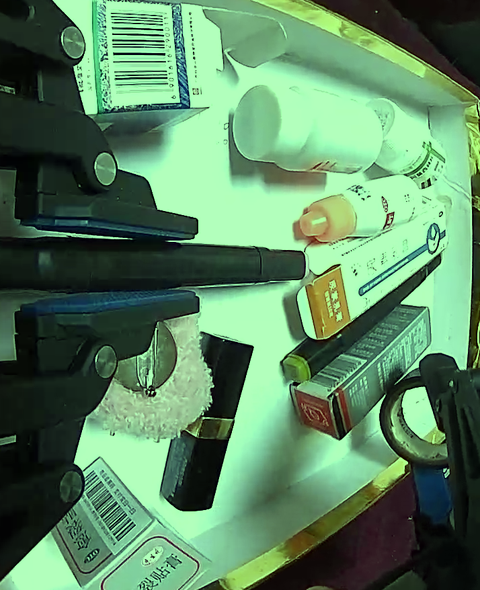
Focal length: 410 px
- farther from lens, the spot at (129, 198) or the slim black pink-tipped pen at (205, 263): The slim black pink-tipped pen at (205, 263)
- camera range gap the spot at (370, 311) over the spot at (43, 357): 136 mm
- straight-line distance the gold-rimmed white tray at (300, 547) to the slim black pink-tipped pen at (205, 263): 136 mm
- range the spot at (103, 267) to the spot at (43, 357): 52 mm
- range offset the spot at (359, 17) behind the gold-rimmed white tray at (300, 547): 28 mm
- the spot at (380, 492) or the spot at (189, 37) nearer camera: The spot at (189, 37)
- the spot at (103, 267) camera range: 118 mm
